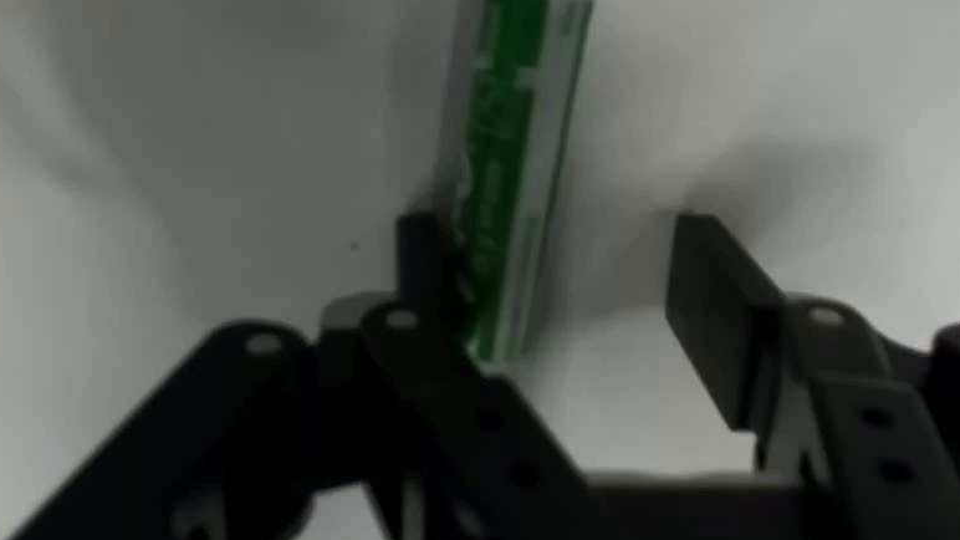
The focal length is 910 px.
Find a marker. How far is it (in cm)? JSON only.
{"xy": [517, 131], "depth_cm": 13.7}
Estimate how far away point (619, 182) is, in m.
0.15
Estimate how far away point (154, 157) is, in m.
0.15
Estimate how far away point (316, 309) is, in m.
0.16
